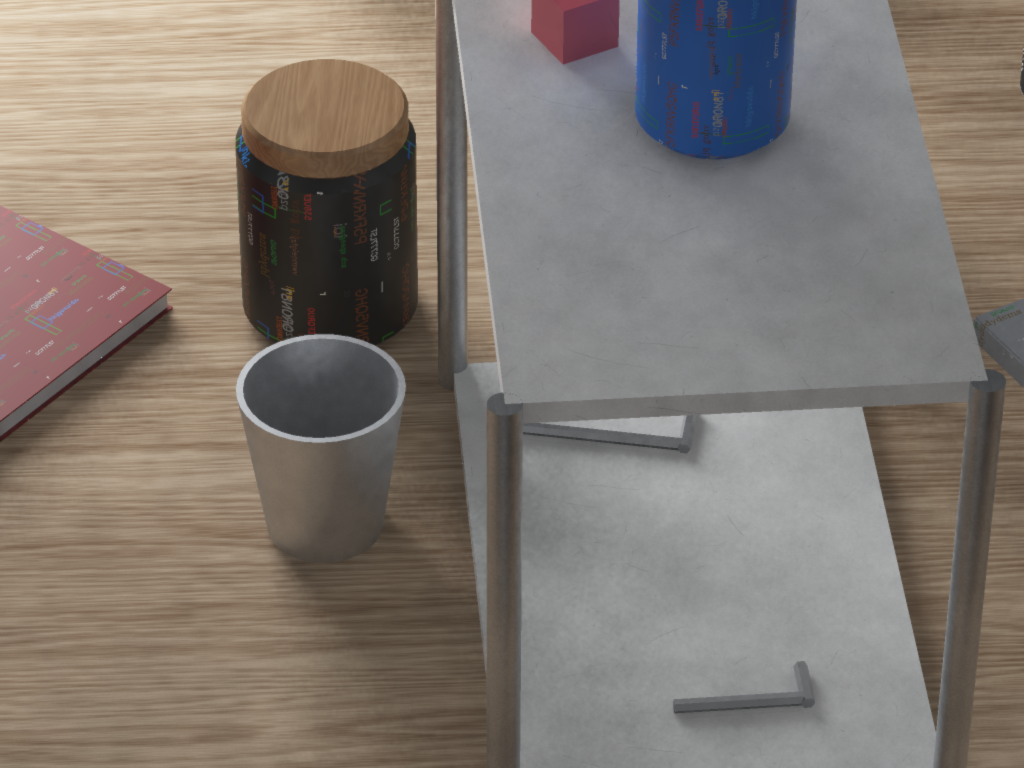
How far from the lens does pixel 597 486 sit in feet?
6.241

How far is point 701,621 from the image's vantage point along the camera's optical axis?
1834 mm

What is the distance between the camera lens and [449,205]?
1.901 meters

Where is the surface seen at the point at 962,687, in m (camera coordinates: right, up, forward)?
(0.182, -0.123, 1.713)

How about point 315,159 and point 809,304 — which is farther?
point 315,159

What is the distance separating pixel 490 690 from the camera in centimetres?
169.6

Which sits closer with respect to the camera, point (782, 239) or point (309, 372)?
point (782, 239)

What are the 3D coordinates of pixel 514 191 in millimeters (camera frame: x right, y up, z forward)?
(1, 78, 1710)

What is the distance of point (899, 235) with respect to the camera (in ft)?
5.540

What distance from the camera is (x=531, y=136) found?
5.704ft

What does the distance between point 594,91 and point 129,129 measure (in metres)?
0.428

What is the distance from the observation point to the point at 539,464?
191.4cm

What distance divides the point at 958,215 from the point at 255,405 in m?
0.402

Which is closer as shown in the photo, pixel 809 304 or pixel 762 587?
pixel 809 304

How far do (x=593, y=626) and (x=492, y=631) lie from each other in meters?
0.163

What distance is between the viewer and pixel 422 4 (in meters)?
2.212

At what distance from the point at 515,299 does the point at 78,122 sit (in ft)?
1.746
